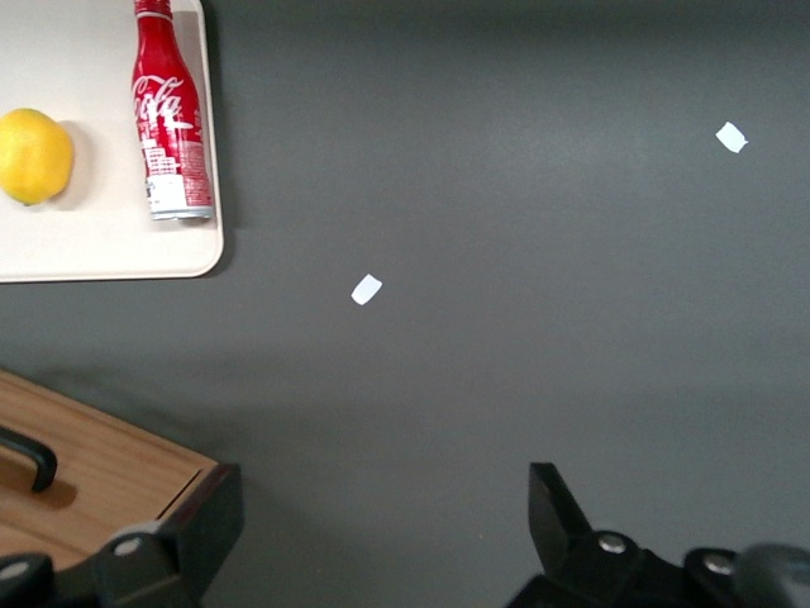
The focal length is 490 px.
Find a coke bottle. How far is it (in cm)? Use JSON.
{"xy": [166, 109], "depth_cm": 40.4}
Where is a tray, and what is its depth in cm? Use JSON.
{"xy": [109, 247], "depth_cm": 46.8}
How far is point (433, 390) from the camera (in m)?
0.49
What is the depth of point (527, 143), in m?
0.46
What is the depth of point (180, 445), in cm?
50.1
